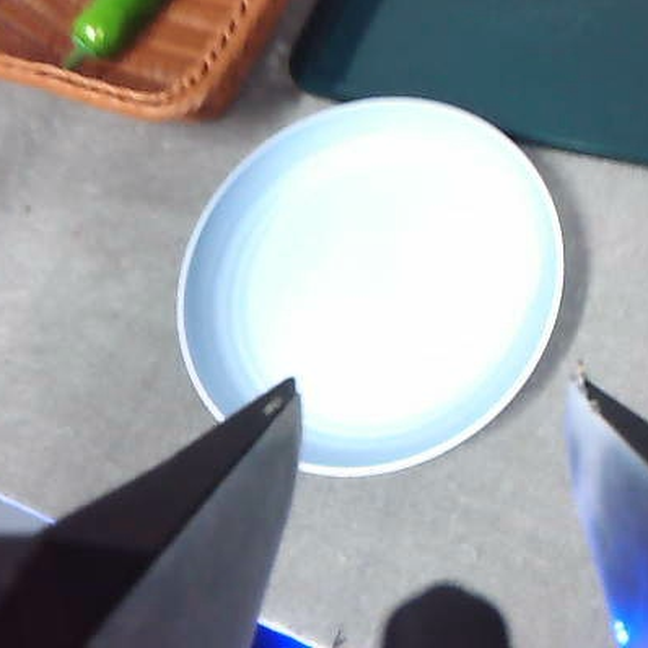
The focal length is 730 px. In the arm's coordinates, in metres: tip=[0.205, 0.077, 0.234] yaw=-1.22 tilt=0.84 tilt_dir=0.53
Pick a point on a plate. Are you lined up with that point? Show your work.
Plate: at (373, 261)
Where the gripper would land if it went straight down: (530, 543)
Gap right in the picture: about -0.075 m
Gap up in the picture: about 0.140 m
Picture right, in the arm's axes = (cos(yaw), sin(yaw)) = (cos(-1.22), sin(-1.22)) = (0.344, -0.939)
Picture up, in the arm's axes = (-sin(yaw), cos(yaw)) = (0.939, 0.344)
Move = gap right * picture right + gap up * picture up = -0.075 * (0.344, -0.939) + 0.140 * (0.939, 0.344) = (0.106, 0.119) m
New position = tip + move = (0.205, 0.077) + (0.106, 0.119) = (0.311, 0.196) m
Length of the move = sqrt(0.106^2 + 0.119^2) = 0.159 m
Lined up (within 0.02 m)? 0.159 >= 0.02, so no
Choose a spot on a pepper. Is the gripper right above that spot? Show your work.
Pepper: at (126, 4)
Where the gripper would land if it went straight down: (530, 543)
Gap right in the picture: about -0.226 m
Gap up in the picture: about 0.306 m
Picture right, in the arm's axes = (cos(yaw), sin(yaw)) = (cos(-1.22), sin(-1.22)) = (0.344, -0.939)
Picture up, in the arm's axes = (-sin(yaw), cos(yaw)) = (0.939, 0.344)
Move = gap right * picture right + gap up * picture up = -0.226 * (0.344, -0.939) + 0.306 * (0.939, 0.344) = (0.210, 0.317) m
New position = tip + move = (0.205, 0.077) + (0.210, 0.317) = (0.415, 0.394) m
Length of the move = sqrt(0.210^2 + 0.317^2) = 0.380 m
Lined up (within 0.02 m)? 0.380 >= 0.02, so no
